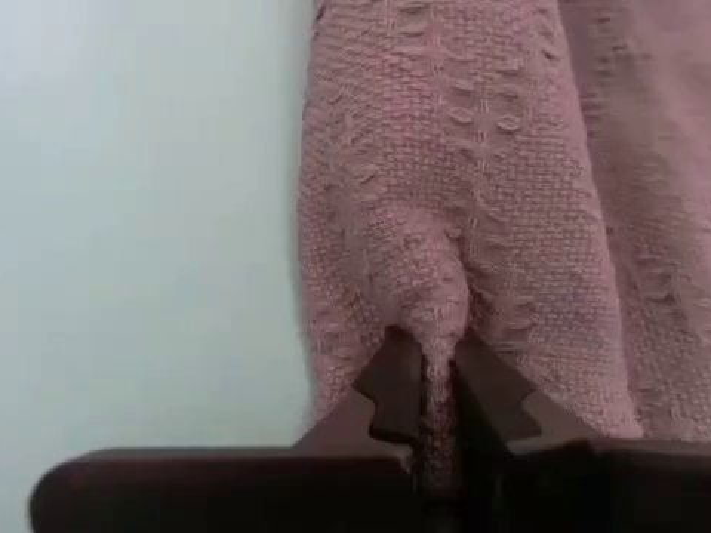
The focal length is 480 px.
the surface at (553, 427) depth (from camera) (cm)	6.2
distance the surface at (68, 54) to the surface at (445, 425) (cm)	17.4
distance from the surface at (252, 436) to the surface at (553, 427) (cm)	7.8
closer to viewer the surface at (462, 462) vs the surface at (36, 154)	surface at (462, 462)
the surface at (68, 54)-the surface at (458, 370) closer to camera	surface at (458, 370)
